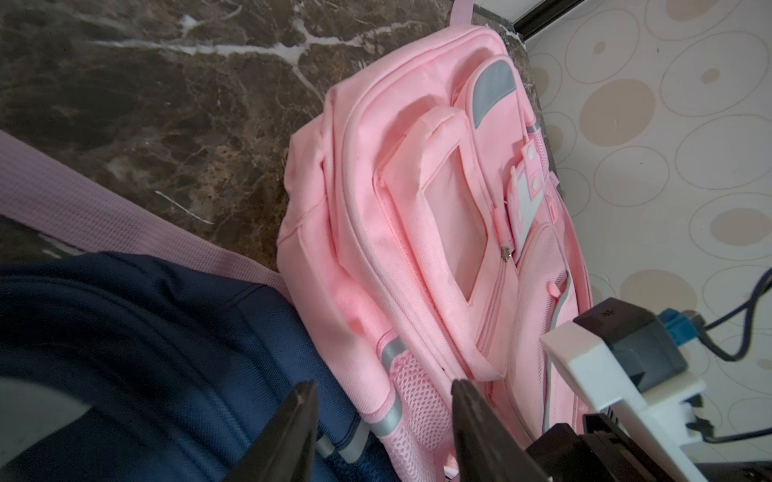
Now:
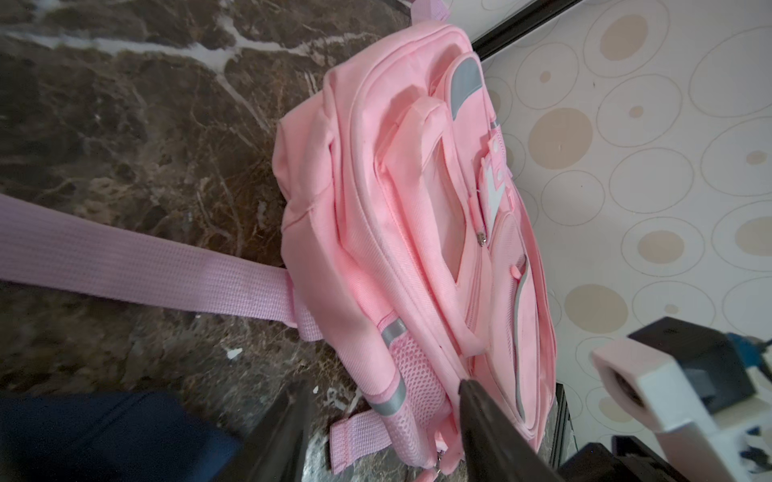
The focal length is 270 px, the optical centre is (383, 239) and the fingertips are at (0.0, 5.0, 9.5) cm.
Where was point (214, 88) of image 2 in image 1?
[291, 77]
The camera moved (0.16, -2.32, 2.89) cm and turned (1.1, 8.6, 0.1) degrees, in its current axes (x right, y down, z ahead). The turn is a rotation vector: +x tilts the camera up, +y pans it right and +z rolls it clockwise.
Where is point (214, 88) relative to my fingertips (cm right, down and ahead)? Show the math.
Same point in image 1: (291, 77)
Lens distortion: small
Without the rotation = (291, 77) rotated by (-1.1, -8.6, -0.1) degrees = (244, 74)
Disparity in x = 244 - 214 = 30 px
Pixels from centre = 244 - 383 = -139 px
Depth = (focal length · move right - pixels from centre · move ahead) / disparity = (270 · 0.16 - (-139) · 2.89) / 30 = (43.2 - (-401.71)) / 30 = 444.91 / 30 = 14.8 cm
Right of the camera ≈ -9.2 cm
Down from the camera ≈ -7.8 cm
Offset = (right, down, depth) - fingertips = (-9.2, -7.8, 14.8) - (0.0, 5.0, 9.5) = (-9.2, -12.8, 5.3) cm
Between the fingers? no
